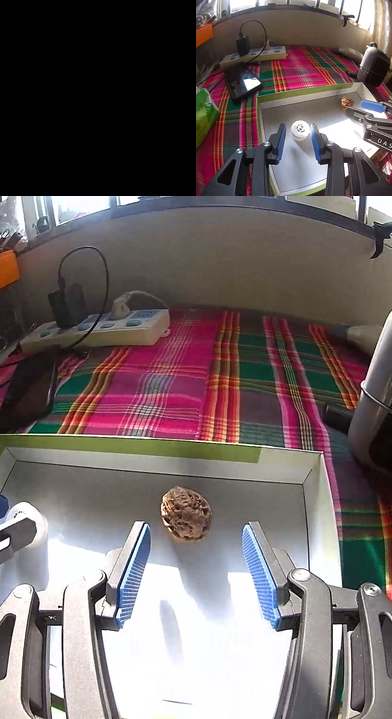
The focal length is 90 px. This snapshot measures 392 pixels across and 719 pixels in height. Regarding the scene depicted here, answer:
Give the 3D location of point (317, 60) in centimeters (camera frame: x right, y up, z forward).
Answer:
(8.5, 14.0, 31.4)

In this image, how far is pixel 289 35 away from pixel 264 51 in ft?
0.604

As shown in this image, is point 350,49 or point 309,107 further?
point 350,49

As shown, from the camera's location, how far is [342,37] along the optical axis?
1.301 ft

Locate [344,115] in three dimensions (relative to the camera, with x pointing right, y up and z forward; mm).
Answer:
(99, -34, 162)

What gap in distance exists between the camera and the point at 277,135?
0.089 metres

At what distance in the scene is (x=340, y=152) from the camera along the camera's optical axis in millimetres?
59

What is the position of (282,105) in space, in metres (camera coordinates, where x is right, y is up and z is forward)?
(-0.020, -0.013, 0.168)

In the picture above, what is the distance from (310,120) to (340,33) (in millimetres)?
514

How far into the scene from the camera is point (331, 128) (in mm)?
144

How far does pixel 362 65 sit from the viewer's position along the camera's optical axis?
0.676 ft

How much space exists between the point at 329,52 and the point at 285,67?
283 mm

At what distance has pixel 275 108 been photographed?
16.5cm

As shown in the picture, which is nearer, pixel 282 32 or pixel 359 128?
pixel 359 128

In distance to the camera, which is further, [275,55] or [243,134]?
[275,55]

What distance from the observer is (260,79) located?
8.57 inches

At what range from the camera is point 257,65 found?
0.264 metres

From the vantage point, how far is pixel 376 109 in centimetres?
12.2

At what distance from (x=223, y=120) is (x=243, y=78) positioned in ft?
0.376

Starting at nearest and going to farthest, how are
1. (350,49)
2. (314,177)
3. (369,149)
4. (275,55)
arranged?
(314,177) → (369,149) → (275,55) → (350,49)

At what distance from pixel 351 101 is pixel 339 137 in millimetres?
74

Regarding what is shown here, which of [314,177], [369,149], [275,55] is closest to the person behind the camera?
[314,177]

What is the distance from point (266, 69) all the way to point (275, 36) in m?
0.237
